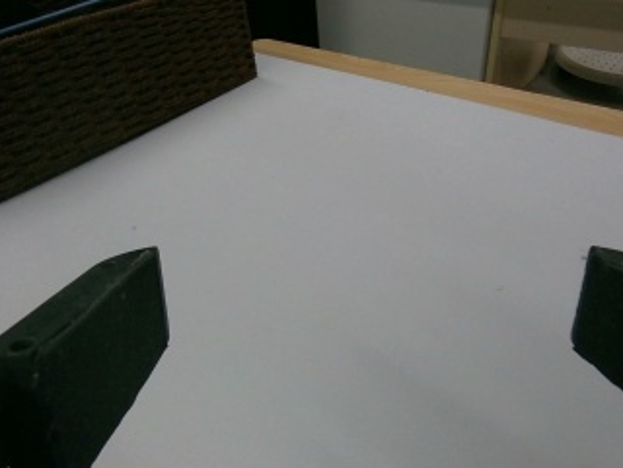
- Calculate the distance from the point at (x=43, y=55) to the point at (x=380, y=303). Measure in m. Leave out the unit.
= 0.37
- Calculate the distance from the point at (x=90, y=28) to the point at (x=273, y=301). Measure in m. Leave out the unit.
= 0.32
- Calculate the distance from the point at (x=185, y=86) to the point at (x=182, y=127). Measure in m. Leave out the unit.
= 0.05
- How far does the camera sit from the point at (x=182, y=127)? Measure in m. Leave out the unit.
= 0.48
- I'd like the distance from the camera to the point at (x=185, y=86). Measure in m. Leave out the unit.
= 0.49
- What's the camera's distance to the point at (x=90, y=28)? Measure in m. Leave out the unit.
= 0.40
- What's the distance to the point at (x=43, y=55) from the camera position? Measure in m. Leave out the unit.
= 0.38
- Depth of the point at (x=380, y=303) from the viewer? Measure in m. Leave out the unit.
= 0.26
